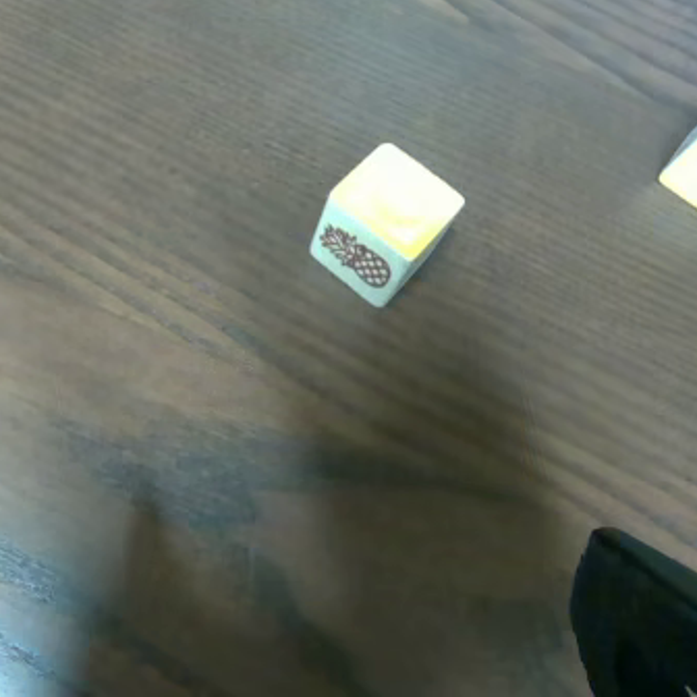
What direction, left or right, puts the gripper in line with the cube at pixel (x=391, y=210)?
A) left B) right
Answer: B)
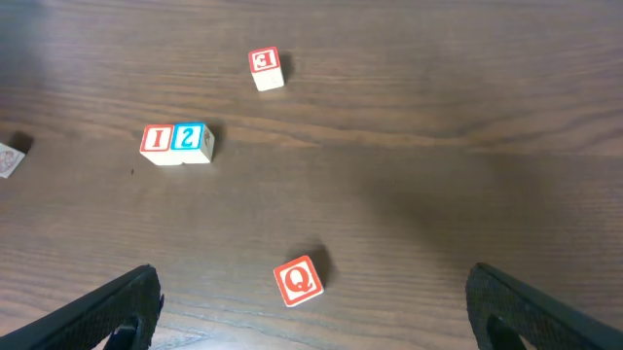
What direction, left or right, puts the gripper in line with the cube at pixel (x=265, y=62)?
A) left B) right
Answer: A)
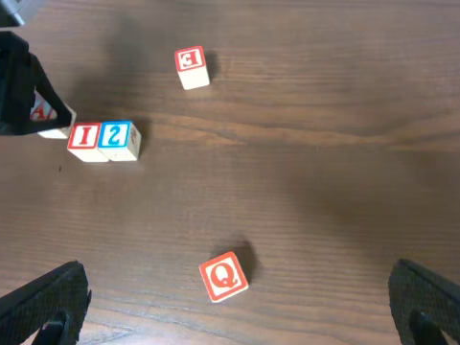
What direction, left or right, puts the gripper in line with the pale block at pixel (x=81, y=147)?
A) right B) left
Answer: B)
